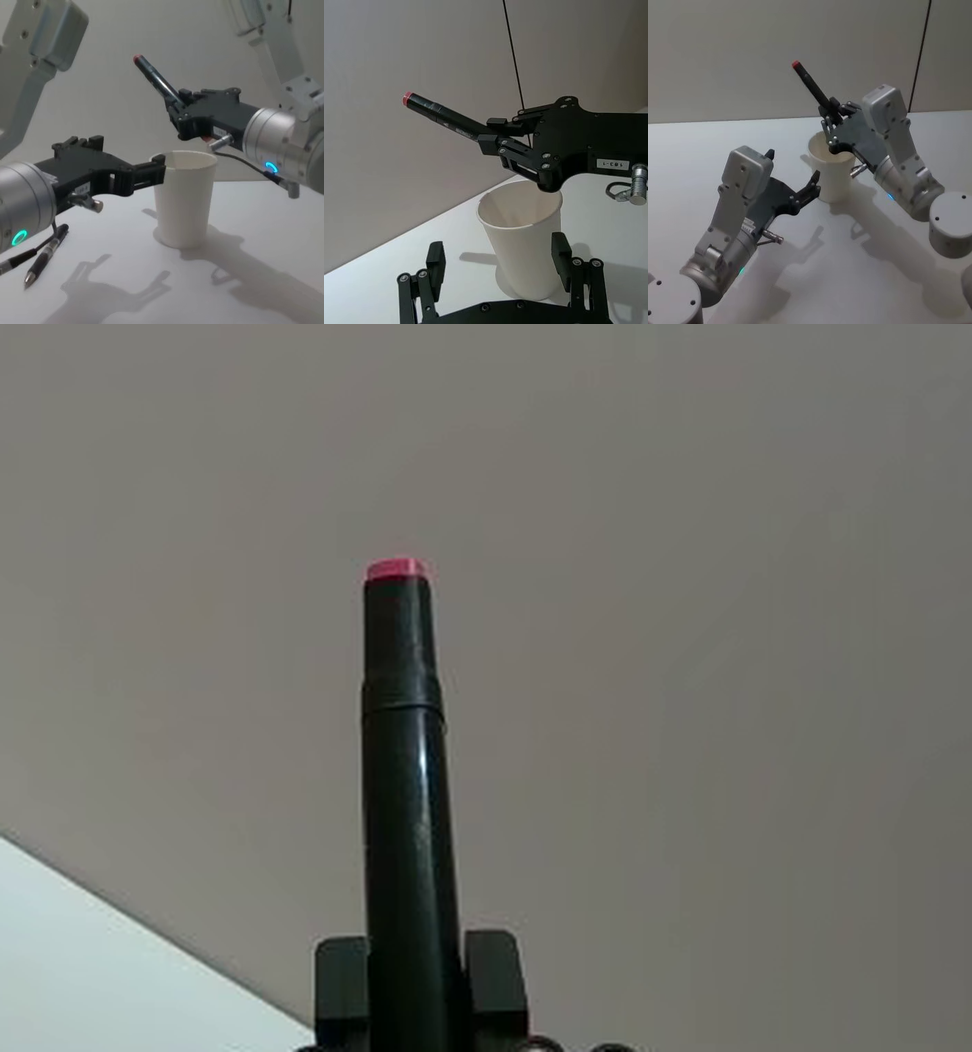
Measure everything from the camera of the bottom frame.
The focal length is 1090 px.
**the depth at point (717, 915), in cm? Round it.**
39 cm

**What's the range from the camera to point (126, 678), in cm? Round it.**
46 cm

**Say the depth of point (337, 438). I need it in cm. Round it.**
41 cm

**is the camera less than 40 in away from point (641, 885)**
yes

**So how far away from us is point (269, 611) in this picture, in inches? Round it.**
17 in

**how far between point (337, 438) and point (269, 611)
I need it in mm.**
76 mm

